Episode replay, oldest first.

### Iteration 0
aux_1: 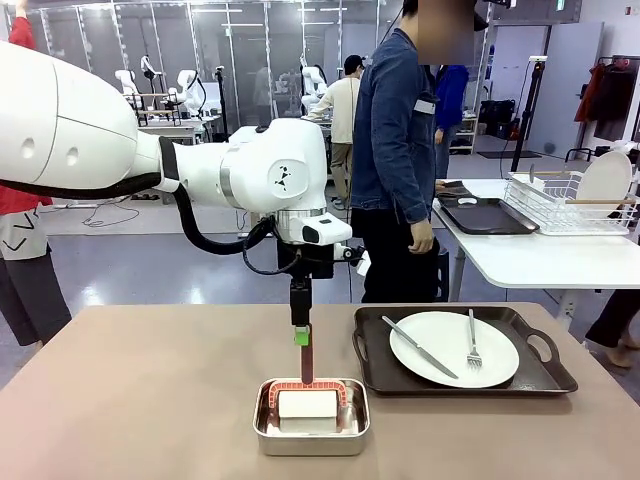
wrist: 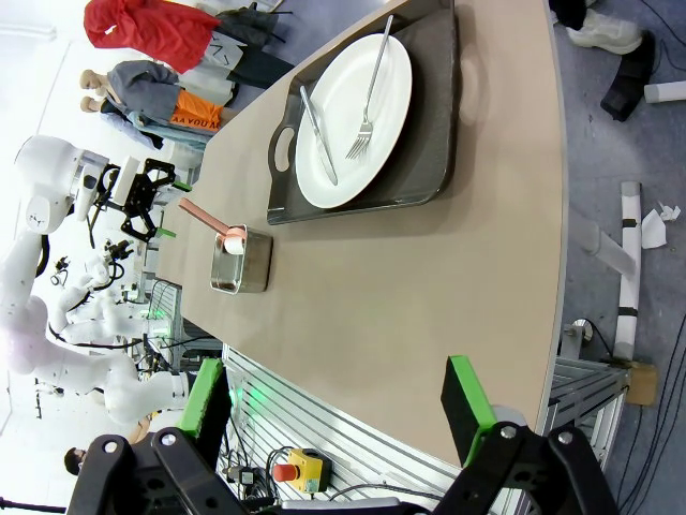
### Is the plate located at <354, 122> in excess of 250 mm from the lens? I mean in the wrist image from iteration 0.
Yes.


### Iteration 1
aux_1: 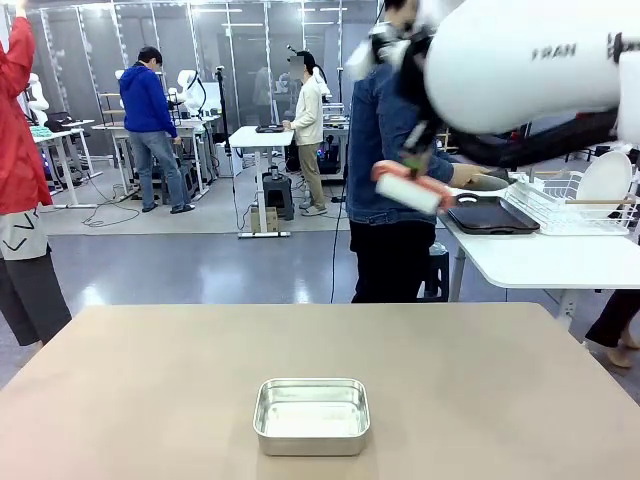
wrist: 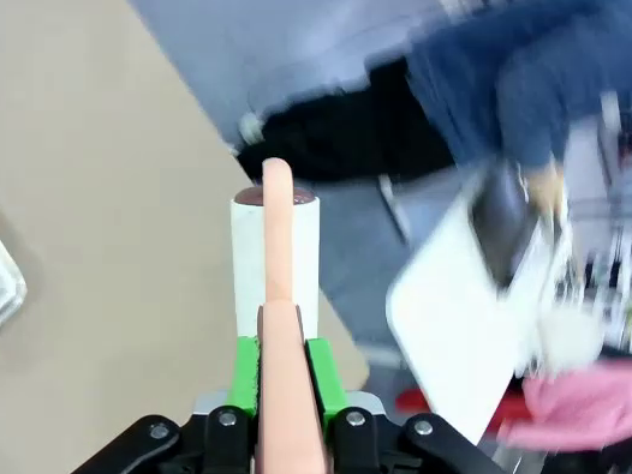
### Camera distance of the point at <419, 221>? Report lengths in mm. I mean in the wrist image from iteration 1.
2204

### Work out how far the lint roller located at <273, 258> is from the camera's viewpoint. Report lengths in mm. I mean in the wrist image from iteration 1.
167

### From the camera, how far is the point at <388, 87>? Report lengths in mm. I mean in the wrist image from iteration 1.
928

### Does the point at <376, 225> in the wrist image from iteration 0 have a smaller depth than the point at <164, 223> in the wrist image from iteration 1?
Yes.

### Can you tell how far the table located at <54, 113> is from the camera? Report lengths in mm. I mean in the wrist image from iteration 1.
476

